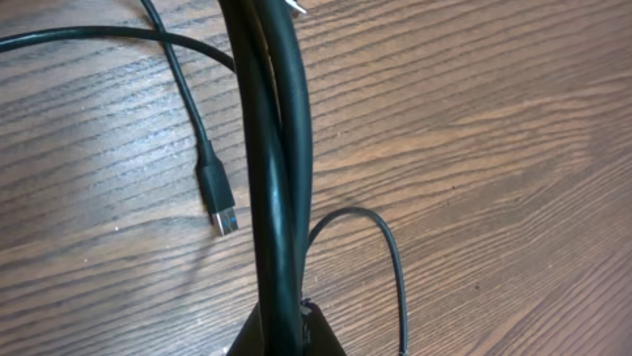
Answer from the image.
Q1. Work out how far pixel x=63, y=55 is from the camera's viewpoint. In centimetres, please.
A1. 18.5

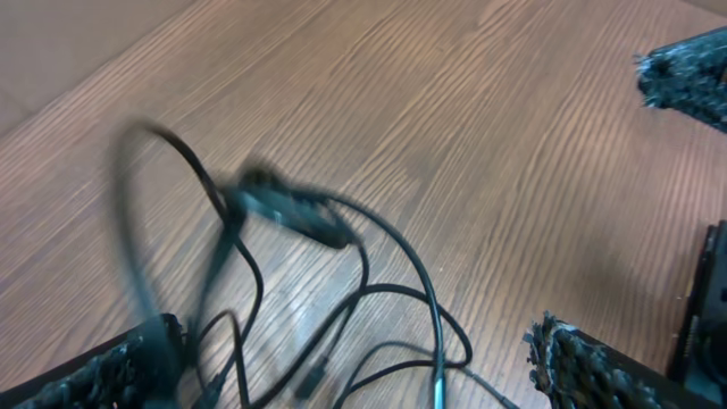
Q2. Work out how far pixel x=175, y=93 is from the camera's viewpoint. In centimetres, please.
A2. 47.4

